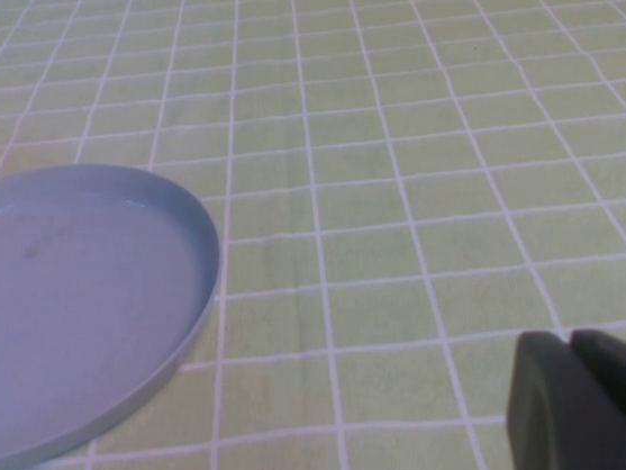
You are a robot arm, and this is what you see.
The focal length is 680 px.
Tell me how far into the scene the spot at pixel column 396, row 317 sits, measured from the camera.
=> 12.3in
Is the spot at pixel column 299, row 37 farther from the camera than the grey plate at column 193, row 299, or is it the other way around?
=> the spot at pixel column 299, row 37
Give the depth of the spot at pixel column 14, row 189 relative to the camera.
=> 15.6in
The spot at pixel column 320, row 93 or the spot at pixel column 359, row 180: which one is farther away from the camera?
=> the spot at pixel column 320, row 93
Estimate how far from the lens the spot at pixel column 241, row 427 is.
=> 10.8in
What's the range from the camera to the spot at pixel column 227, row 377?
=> 11.5in
